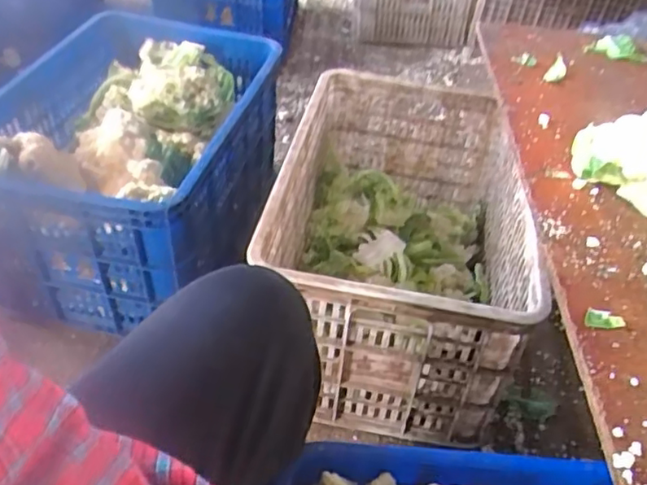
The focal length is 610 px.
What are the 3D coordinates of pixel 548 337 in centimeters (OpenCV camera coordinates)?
(39.0, 16.4, 103.8)

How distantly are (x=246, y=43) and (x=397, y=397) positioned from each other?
0.675 metres

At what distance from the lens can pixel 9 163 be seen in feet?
2.851

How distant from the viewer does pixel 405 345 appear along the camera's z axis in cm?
75.9

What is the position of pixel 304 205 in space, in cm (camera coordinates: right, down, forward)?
(-3.0, -6.1, 100.2)

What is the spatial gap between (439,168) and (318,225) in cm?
28.0

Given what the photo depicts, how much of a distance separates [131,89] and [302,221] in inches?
13.97

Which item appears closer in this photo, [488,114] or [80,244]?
[80,244]

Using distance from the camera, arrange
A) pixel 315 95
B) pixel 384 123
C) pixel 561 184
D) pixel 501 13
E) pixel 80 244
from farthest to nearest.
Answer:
pixel 501 13 > pixel 384 123 > pixel 315 95 > pixel 80 244 > pixel 561 184

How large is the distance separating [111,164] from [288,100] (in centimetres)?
70.5

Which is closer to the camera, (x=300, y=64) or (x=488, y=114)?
(x=488, y=114)

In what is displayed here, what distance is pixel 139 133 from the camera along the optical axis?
956 millimetres

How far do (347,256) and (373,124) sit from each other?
0.286 meters

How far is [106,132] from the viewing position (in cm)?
95.8

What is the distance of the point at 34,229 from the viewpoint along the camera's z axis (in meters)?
0.876

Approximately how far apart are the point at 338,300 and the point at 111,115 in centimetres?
50.5

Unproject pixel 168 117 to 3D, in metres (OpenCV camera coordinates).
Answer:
(-0.255, -0.206, 1.023)

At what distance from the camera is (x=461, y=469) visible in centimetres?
55.1

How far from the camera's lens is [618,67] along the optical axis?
3.279 ft

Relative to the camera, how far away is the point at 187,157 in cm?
97.3

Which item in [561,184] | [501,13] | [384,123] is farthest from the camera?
[501,13]

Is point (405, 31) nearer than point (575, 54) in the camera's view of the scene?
No

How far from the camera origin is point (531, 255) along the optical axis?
2.515 feet
